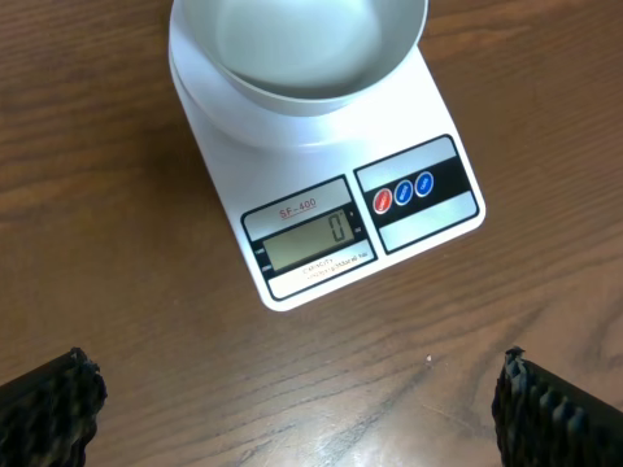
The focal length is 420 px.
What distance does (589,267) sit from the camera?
0.940 ft

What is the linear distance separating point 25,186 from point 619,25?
0.429m

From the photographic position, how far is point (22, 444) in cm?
7.4

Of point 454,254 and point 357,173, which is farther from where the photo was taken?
point 454,254

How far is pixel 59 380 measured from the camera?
0.083 m

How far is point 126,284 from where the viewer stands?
0.250 m

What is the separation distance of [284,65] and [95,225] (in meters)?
0.148

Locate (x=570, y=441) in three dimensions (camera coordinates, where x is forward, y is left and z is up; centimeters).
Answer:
(7.4, -4.5, -3.7)

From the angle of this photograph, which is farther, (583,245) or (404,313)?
(583,245)

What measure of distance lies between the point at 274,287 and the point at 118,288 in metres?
0.094

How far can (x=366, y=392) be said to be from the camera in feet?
0.844

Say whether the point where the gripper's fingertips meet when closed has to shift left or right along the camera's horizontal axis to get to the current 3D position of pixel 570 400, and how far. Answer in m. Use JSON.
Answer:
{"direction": "right", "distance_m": 0.049}

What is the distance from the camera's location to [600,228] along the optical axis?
0.292m

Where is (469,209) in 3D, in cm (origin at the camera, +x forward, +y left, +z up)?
(26.4, -9.8, 1.5)

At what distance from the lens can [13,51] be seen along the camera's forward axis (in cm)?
26.2

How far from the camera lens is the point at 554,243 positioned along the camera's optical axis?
28.6 centimetres

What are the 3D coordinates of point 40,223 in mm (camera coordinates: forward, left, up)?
(249, 164, 6)

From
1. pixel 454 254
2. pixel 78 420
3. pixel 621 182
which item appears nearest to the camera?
pixel 78 420

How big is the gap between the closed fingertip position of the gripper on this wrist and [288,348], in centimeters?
16.5

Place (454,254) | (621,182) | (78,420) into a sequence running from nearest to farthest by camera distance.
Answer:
(78,420) → (454,254) → (621,182)

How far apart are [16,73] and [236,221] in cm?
17.4

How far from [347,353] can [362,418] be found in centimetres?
4.0

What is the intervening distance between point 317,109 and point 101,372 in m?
0.193

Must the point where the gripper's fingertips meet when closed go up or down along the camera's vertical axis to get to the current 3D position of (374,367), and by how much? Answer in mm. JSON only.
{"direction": "down", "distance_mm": 49}

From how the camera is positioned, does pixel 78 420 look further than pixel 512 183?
No

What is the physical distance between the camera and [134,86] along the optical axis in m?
0.268

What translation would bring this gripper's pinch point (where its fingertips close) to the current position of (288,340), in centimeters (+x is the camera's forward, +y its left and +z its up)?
(16.1, 1.1, -3.1)
